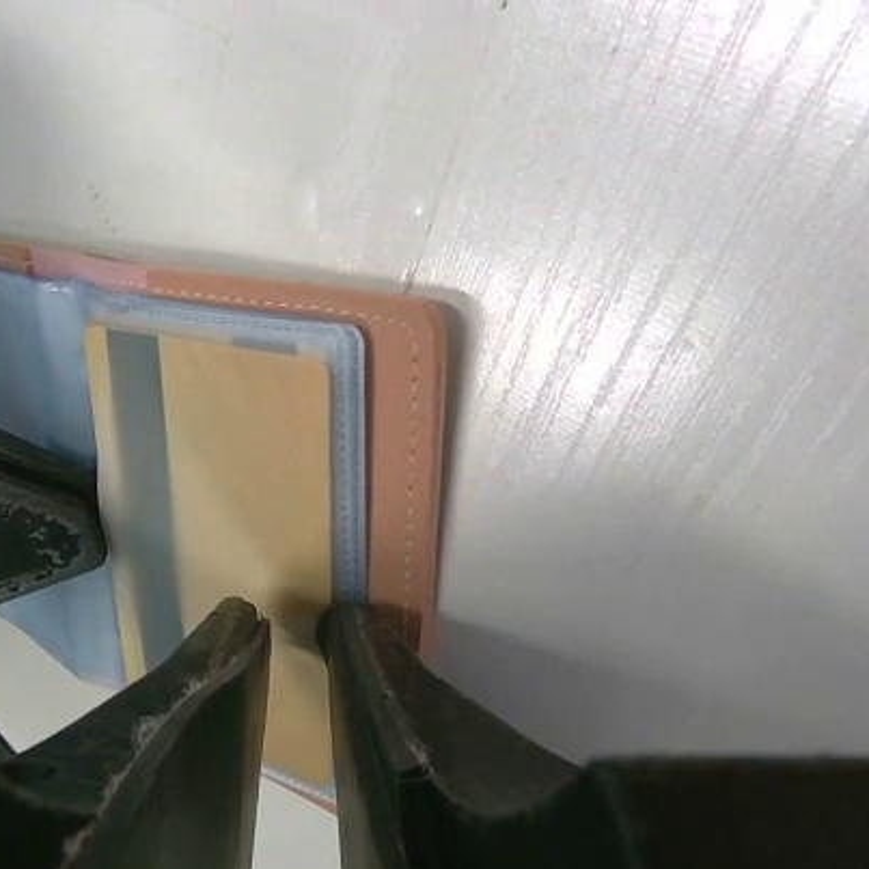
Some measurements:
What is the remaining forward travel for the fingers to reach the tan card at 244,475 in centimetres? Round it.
Around 2cm
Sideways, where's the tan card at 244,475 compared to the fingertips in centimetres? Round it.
Left: 1cm
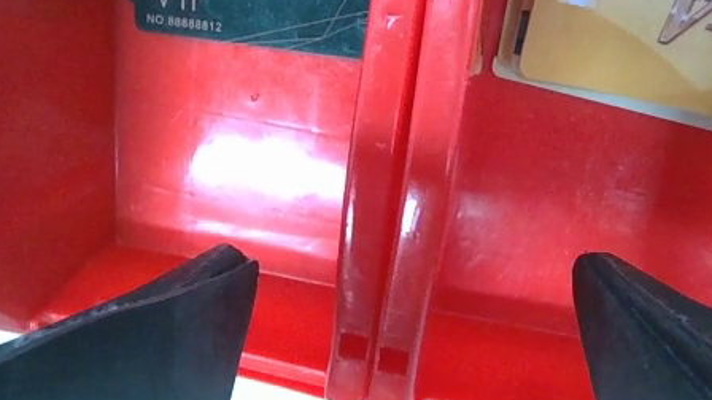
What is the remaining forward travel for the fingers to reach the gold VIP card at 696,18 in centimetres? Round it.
Around 6cm
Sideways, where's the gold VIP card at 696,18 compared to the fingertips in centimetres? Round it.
Right: 8cm
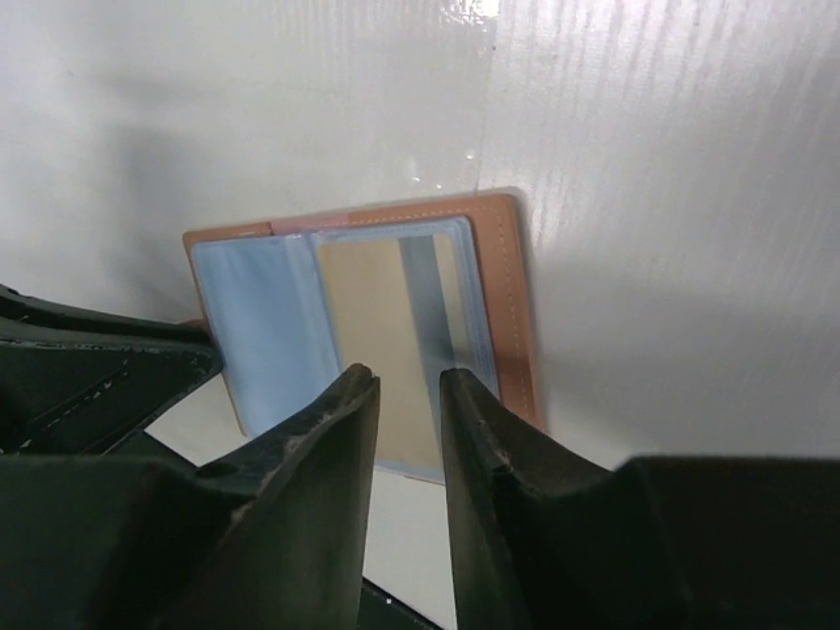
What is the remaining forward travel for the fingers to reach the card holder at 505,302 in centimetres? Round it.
Around 2cm
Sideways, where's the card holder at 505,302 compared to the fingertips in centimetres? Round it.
Right: 3cm
